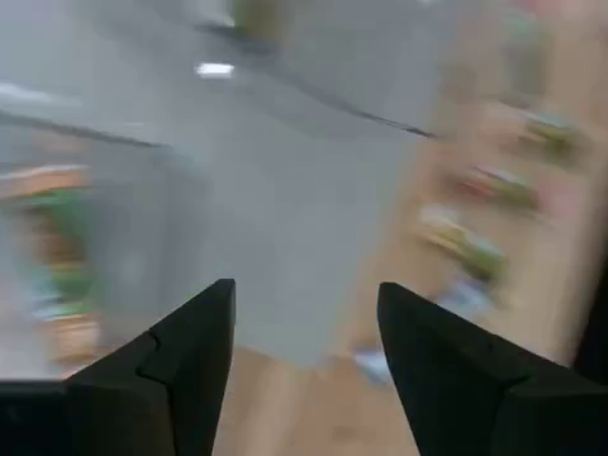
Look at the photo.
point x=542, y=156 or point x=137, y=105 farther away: point x=542, y=156
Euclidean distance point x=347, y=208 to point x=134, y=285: 17.6 centimeters
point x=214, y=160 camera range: 29.3 centimeters
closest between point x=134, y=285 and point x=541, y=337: point x=134, y=285
